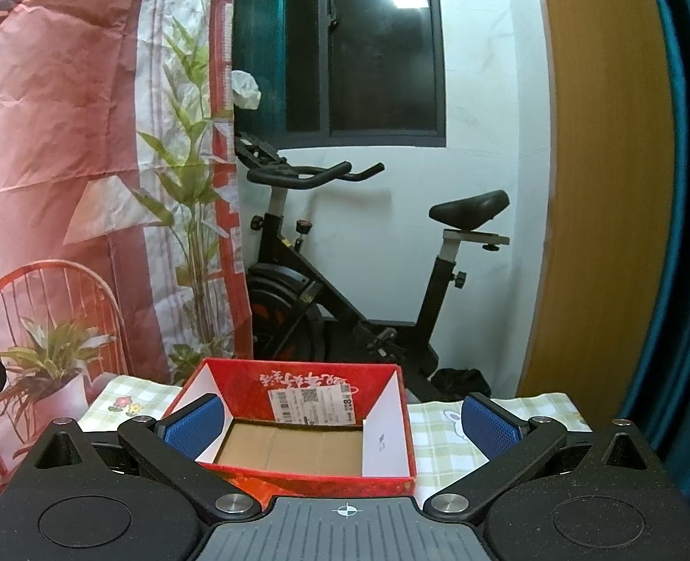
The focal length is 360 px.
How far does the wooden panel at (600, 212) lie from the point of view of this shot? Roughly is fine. 61 centimeters
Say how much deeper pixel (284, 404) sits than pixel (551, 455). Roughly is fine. 49 centimeters
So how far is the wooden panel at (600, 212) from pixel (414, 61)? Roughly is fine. 105 centimeters
